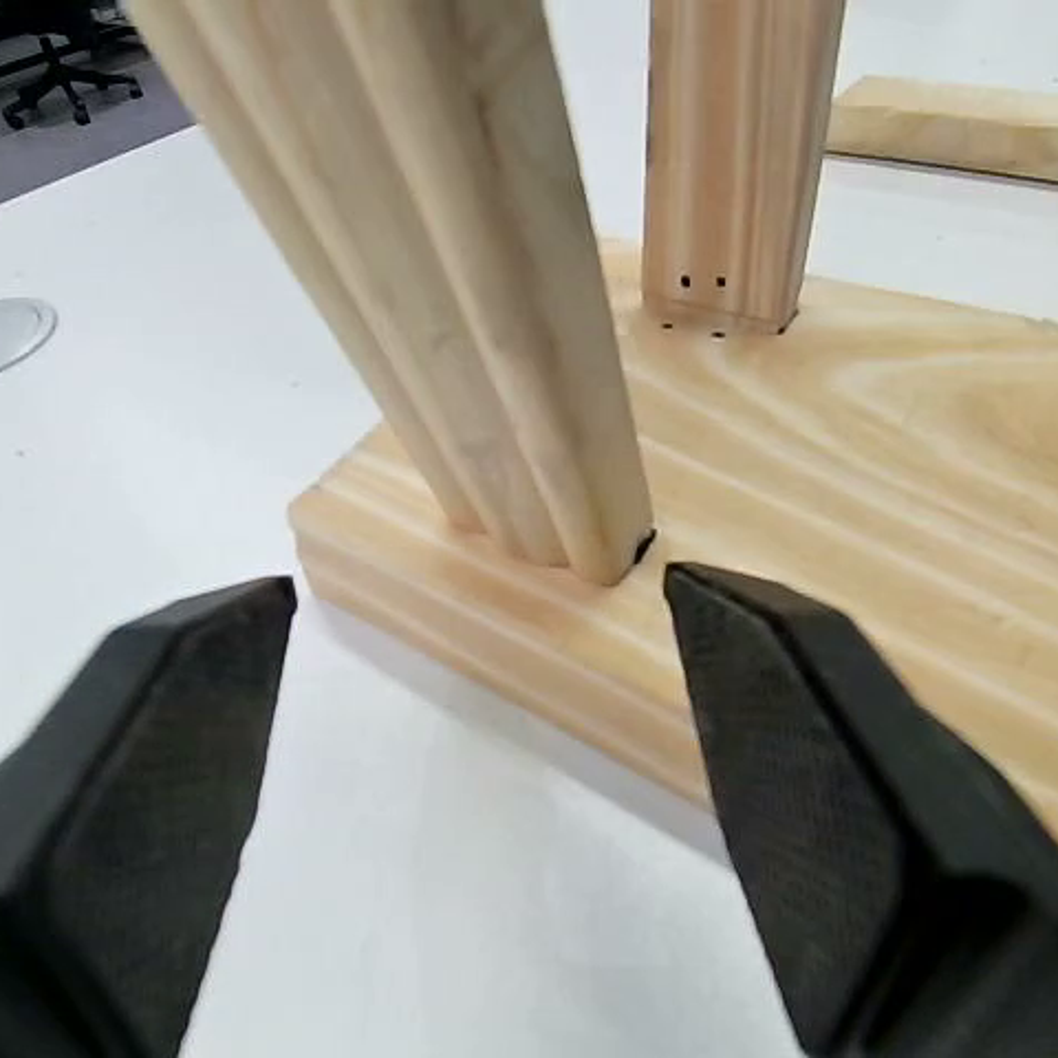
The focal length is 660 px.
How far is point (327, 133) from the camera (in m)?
0.073
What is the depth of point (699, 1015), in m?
0.103
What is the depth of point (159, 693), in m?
0.064
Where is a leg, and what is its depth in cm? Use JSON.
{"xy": [395, 142], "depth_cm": 7.1}
